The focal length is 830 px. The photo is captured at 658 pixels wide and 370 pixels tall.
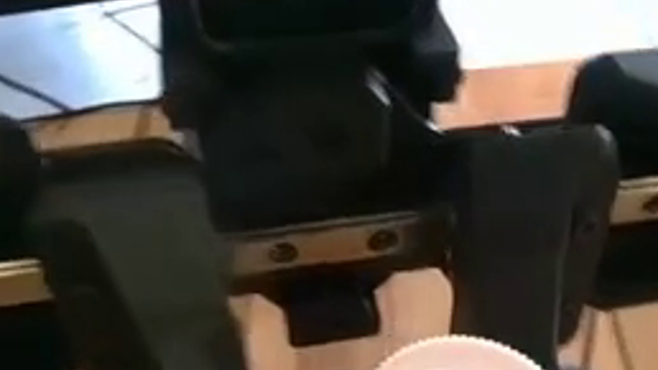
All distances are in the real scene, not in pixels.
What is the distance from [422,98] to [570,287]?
5.1 centimetres

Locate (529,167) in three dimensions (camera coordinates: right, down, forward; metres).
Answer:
(0.036, -0.003, 0.145)

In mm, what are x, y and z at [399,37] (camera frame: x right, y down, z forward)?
(14, -28, 159)

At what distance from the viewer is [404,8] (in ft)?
0.51

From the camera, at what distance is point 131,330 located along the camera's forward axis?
13.4 centimetres

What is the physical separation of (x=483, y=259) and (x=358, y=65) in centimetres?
4.4

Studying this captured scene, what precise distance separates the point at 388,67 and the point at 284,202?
34mm

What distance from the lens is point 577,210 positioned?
0.476 feet

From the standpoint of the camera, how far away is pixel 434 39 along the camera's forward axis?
16.6cm

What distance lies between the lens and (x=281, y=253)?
156 mm

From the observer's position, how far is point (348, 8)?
0.496ft

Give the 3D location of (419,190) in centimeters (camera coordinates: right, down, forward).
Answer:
(1.7, 0.1, 15.5)

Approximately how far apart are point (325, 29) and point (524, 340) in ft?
0.22

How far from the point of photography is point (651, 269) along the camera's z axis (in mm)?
171

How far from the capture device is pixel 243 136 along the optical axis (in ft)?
0.50

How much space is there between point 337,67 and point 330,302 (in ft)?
0.15

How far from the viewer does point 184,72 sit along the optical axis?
0.15 metres
